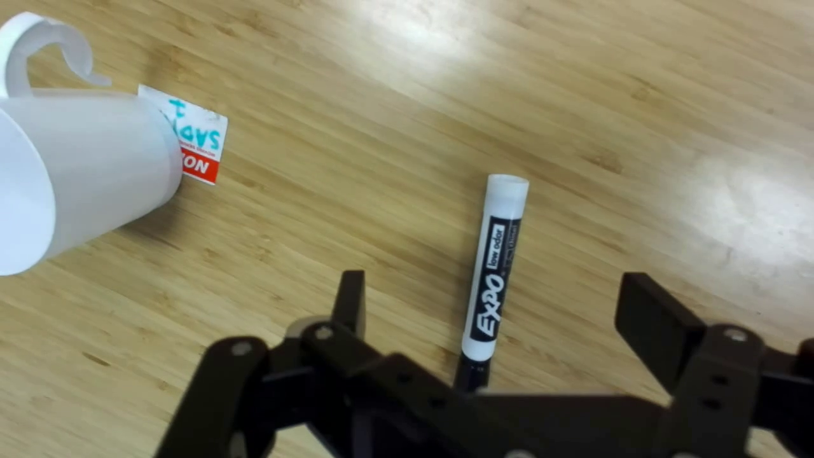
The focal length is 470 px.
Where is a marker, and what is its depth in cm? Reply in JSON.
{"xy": [507, 188], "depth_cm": 21.2}
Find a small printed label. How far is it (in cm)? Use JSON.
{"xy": [504, 228], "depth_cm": 21.7}
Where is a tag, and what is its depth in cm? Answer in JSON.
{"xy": [199, 124], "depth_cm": 24.0}
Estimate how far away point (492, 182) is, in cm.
21.6
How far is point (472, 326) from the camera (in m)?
0.237
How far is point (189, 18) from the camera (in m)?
0.223
